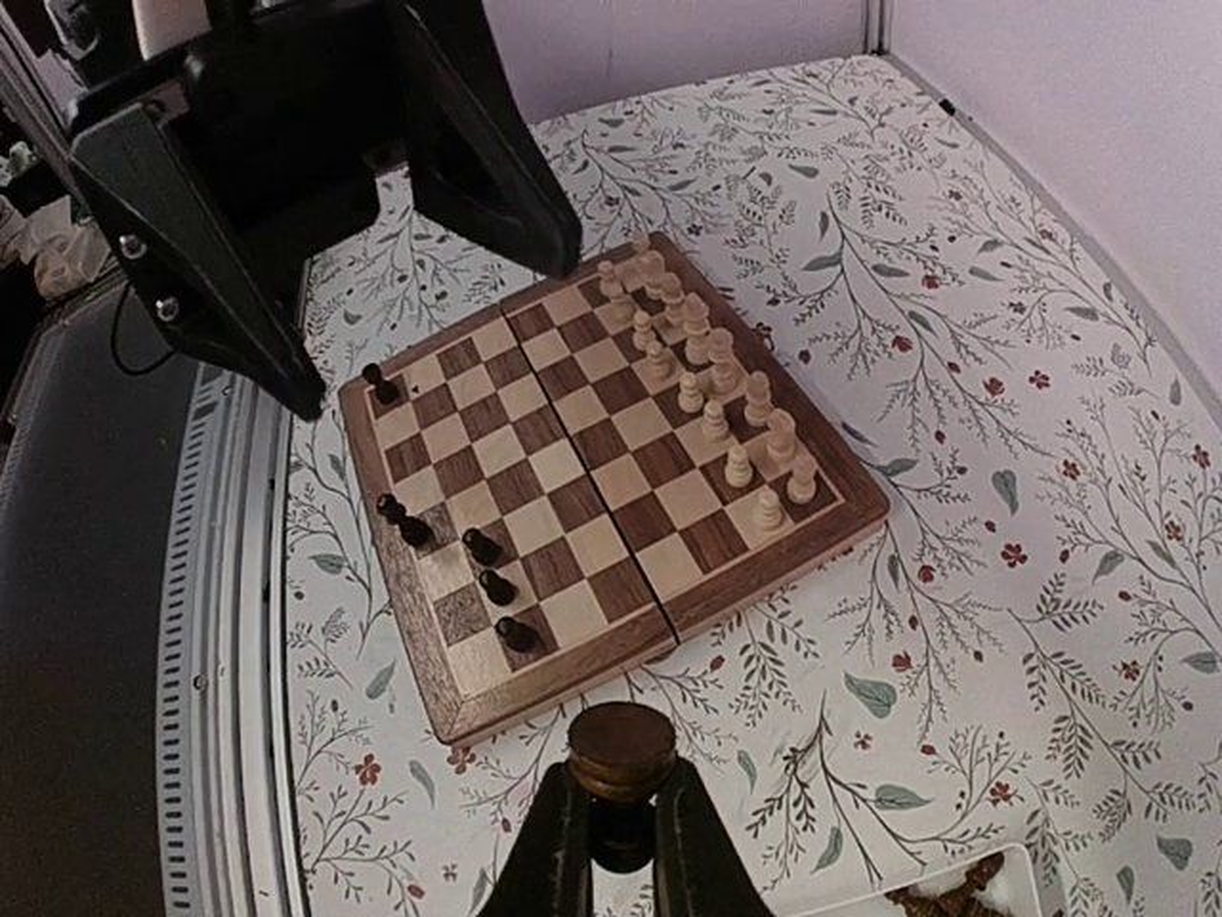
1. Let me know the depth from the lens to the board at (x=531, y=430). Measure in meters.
0.419m
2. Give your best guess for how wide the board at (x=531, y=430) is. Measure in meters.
0.284m
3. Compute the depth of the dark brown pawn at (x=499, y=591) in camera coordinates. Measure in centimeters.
35.6cm
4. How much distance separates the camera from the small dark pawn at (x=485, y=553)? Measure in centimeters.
37.0cm
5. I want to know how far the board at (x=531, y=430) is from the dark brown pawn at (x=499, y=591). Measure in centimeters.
11.2cm
